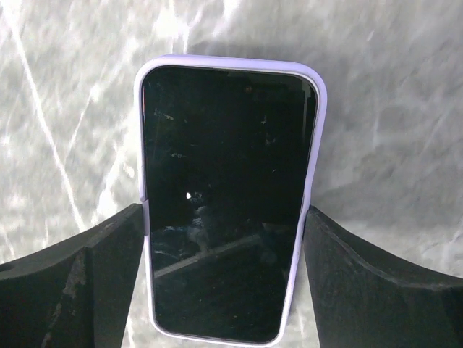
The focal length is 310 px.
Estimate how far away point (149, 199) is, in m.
0.142
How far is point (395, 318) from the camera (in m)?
0.060
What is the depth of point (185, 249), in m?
0.151
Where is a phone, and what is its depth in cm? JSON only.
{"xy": [233, 110], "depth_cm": 12.3}
